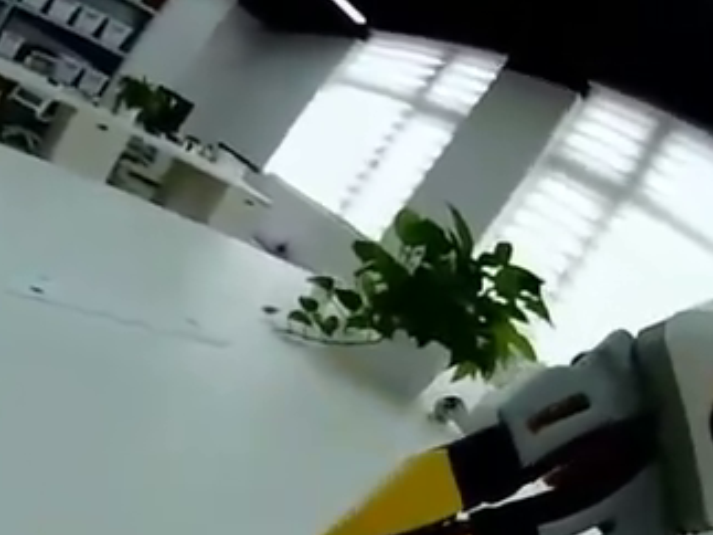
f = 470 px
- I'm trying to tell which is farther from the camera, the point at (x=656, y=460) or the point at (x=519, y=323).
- the point at (x=519, y=323)
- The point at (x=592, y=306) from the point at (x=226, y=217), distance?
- 242 centimeters
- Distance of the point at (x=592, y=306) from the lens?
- 227 centimeters
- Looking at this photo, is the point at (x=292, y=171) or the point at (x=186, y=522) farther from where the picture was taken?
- the point at (x=292, y=171)
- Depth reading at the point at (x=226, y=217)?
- 321 centimeters
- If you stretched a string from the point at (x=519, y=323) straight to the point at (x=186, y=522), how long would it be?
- 78 centimeters
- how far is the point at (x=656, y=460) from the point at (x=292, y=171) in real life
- 418 centimeters
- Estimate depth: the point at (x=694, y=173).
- 214 centimeters
